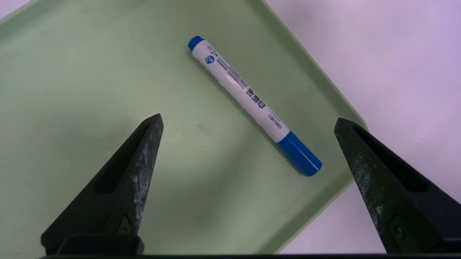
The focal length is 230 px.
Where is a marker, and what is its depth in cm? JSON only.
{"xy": [308, 164], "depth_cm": 18.5}
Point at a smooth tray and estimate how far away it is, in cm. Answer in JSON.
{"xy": [101, 69], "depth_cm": 18.8}
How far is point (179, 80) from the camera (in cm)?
19.4
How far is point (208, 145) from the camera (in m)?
0.191
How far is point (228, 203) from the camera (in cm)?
18.8
